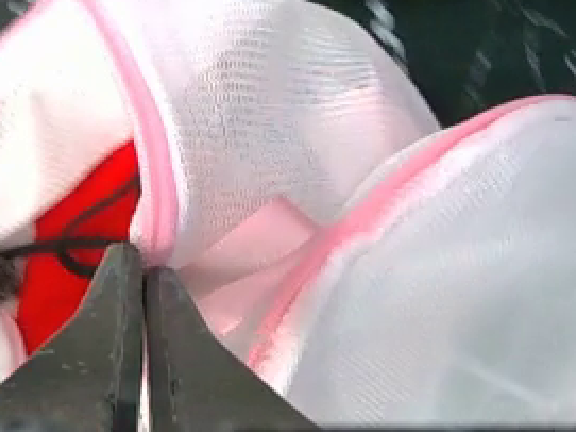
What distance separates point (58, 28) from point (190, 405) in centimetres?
16.3

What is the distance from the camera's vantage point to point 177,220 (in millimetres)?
137

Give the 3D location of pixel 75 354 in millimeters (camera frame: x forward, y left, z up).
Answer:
(97, 25, -16)

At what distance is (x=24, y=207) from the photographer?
0.259 meters

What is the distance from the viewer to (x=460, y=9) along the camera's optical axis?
1.187 ft

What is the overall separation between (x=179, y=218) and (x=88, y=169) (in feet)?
0.435

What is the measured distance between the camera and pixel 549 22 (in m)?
0.350

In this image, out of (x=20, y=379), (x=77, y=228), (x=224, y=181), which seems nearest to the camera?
(x=20, y=379)

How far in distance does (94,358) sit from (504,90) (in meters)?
0.287

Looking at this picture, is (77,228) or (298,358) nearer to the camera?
(298,358)

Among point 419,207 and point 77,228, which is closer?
point 419,207

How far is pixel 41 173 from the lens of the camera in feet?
0.834

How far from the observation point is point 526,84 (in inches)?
13.80

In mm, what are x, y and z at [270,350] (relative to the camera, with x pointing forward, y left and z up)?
(164, 4, -26)

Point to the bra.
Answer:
[264,90]

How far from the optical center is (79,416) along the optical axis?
0.261 feet

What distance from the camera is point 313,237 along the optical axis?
169 millimetres

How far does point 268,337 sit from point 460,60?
0.228m
